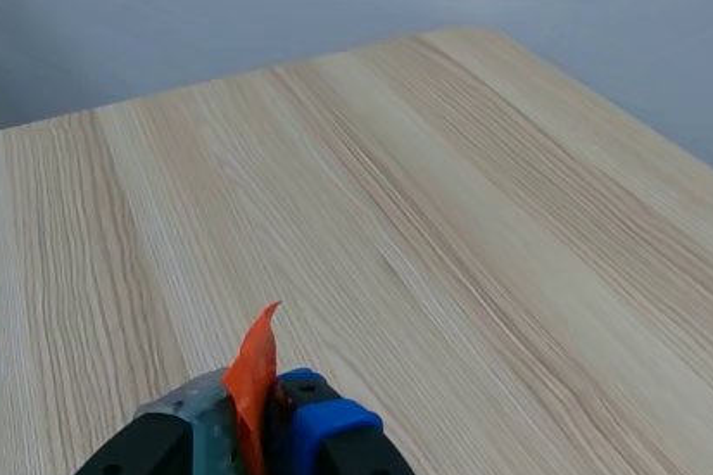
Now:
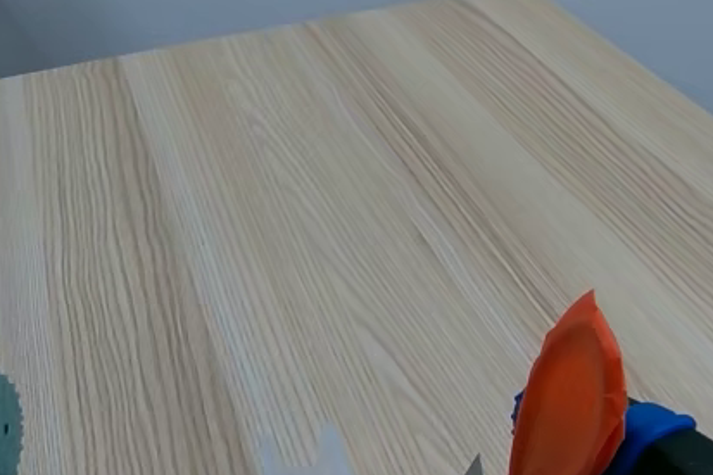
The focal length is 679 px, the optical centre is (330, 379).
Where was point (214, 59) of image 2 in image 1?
[186, 106]
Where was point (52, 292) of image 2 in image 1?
[34, 334]
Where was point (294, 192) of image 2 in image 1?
[264, 227]
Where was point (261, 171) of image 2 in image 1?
[233, 209]
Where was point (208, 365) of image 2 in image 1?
hidden
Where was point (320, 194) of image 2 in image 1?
[289, 228]
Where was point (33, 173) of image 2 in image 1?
[14, 222]
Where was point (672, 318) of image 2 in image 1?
[629, 328]
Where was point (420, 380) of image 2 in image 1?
[389, 399]
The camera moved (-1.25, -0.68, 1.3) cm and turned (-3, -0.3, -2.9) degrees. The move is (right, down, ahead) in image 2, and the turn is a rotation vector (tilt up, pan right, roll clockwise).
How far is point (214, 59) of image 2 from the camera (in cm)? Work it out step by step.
Same point in image 1: (186, 106)
Lens distortion: small
Corrected for the turn = (186, 106) rotated by (3, 0.3, 2.9) degrees = (202, 57)
Shift in x = 202 - 214 = -12 px
Pixels from centre = 202 - 330 = -128 px
Depth = (focal length × move right - pixels from centre × move ahead) / shift = (679 × (-1.25) - (-128) × 1.3) / (-12) = (-848.75 - (-166.4)) / (-12) = -682.35 / (-12) = 56.9 cm
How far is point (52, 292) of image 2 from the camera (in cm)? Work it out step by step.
Same point in image 1: (34, 334)
Lens distortion: small
Corrected for the turn = (34, 334) rotated by (3, 0.3, 2.9) degrees = (40, 283)
Shift in x = 40 - 52 = -12 px
Pixels from centre = 40 - 330 = -290 px
Depth = (focal length × move right - pixels from centre × move ahead) / shift = (679 × (-1.25) - (-290) × 1.3) / (-12) = (-848.75 - (-377)) / (-12) = -471.75 / (-12) = 39.3 cm
